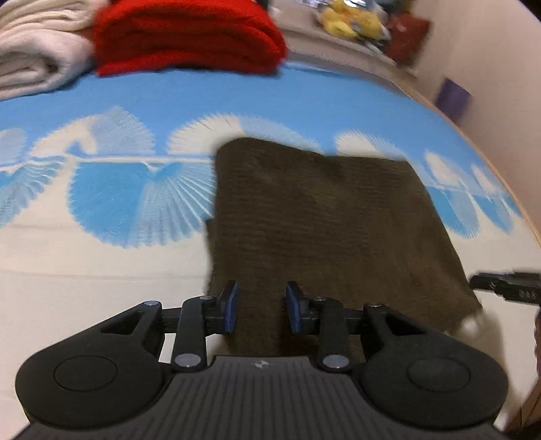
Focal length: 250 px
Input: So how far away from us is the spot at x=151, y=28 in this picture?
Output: 18.3 in
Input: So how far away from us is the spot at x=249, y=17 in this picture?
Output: 20.1 in
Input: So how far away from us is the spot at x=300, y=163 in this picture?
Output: 10.7 in
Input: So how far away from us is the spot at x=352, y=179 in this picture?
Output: 11.7 in
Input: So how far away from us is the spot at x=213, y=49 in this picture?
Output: 23.0 in
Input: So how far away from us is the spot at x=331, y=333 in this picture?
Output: 3.0 in
